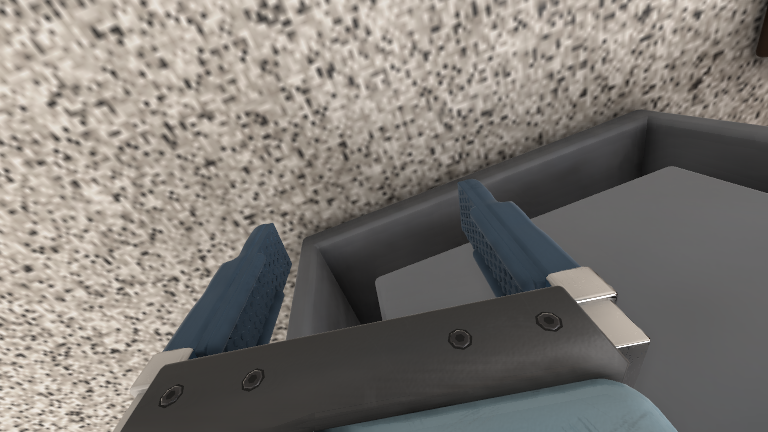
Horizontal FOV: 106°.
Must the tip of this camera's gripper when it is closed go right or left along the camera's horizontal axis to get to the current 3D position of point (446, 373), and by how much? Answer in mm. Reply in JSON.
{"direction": "right", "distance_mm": 19}

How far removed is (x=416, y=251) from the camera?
322mm

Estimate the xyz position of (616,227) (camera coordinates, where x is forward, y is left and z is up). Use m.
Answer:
(0.198, -0.159, -0.008)

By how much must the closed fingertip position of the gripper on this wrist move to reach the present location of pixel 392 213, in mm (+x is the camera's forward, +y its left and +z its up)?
(148, -16, 7)

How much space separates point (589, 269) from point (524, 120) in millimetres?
271

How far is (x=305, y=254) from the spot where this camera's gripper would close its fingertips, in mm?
158

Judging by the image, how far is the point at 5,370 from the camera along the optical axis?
1.123ft

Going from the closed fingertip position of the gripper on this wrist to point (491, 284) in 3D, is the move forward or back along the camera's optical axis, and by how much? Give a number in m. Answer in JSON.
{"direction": "back", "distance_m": 0.040}

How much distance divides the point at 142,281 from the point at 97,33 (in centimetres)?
23.7

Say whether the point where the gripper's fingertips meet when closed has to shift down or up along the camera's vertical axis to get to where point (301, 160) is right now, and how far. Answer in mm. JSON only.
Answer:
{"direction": "up", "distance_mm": 60}

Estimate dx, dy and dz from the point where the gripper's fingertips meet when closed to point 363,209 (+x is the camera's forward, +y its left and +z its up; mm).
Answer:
(168, 15, 12)

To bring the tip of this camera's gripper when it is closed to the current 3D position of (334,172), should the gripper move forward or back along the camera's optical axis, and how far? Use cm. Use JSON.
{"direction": "forward", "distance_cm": 14.4}

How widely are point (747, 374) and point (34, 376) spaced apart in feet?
2.072

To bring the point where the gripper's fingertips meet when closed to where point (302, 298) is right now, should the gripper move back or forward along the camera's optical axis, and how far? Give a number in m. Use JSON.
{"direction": "forward", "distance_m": 0.080}

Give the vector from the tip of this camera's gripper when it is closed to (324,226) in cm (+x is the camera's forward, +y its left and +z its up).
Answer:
(17.0, 5.9, -0.7)

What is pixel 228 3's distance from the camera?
0.224 meters

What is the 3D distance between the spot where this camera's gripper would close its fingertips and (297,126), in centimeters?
16.6

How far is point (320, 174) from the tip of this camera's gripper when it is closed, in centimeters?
16.1

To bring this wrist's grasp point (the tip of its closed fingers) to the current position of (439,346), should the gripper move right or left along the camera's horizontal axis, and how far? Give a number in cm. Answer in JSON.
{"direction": "right", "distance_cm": 1.8}

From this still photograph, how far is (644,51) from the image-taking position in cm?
29.2
